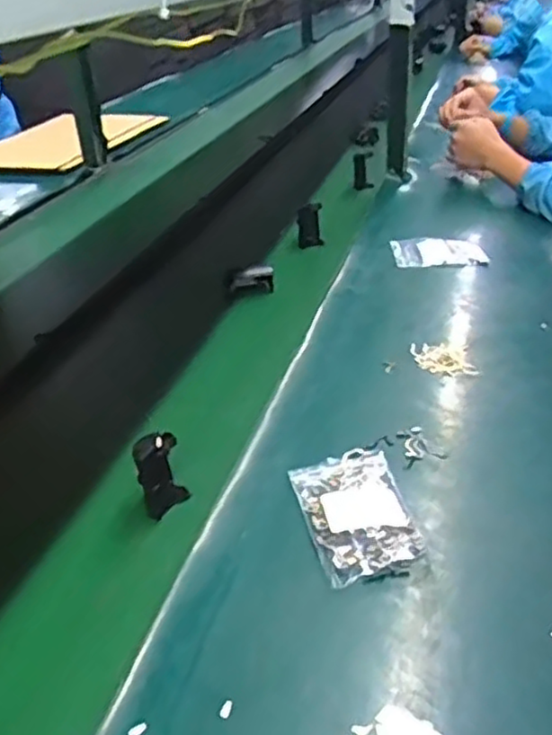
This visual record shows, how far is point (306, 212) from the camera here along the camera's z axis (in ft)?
3.909

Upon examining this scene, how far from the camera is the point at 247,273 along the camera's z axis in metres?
1.023

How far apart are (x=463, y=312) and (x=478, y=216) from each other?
434 mm

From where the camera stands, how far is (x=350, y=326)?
3.075 feet

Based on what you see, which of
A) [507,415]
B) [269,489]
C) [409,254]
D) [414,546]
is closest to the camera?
[414,546]

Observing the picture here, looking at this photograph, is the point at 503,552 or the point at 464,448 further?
the point at 464,448

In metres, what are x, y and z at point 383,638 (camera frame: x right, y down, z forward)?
(0.083, 0.208, 0.525)

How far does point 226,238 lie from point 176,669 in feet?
5.037

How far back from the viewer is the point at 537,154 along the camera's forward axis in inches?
61.79

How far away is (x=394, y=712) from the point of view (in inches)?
18.49

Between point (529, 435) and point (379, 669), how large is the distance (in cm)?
33.8

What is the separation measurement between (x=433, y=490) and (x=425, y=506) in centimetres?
2.9

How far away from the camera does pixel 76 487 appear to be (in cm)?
129.3

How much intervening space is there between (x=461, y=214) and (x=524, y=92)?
0.683 m

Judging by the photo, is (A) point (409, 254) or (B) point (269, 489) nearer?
(B) point (269, 489)

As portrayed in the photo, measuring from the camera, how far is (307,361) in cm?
83.3

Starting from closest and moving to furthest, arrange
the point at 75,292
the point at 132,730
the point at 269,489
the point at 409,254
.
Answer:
the point at 132,730, the point at 269,489, the point at 409,254, the point at 75,292

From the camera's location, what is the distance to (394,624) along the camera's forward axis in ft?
1.745

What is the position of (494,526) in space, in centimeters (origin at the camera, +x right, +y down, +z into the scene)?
(20.1, 14.7, 62.5)

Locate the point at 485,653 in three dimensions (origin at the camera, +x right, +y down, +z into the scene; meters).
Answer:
(0.156, 0.214, 0.506)

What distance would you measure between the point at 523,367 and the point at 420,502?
0.959 ft

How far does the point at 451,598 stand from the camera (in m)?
0.553
